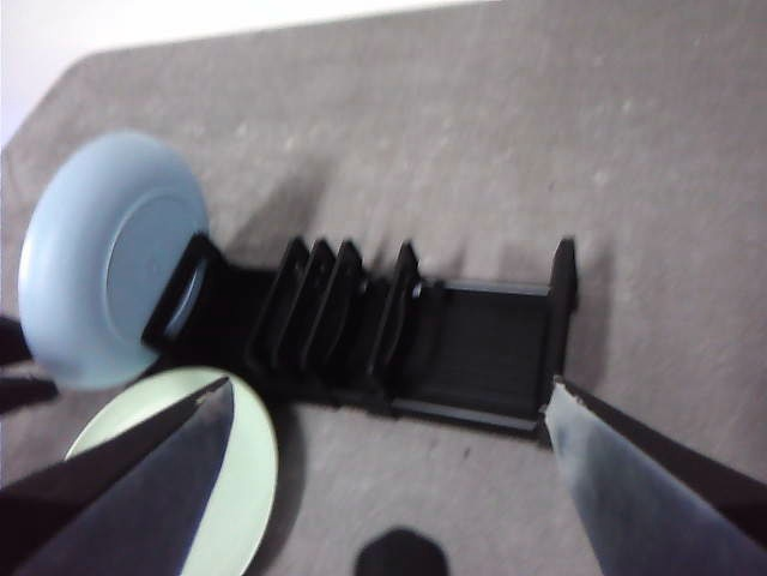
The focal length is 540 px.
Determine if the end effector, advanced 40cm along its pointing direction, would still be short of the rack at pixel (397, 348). no
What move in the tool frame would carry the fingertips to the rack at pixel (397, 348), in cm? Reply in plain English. Go 0.4cm to the right, 11.6cm down and 24.1cm forward.
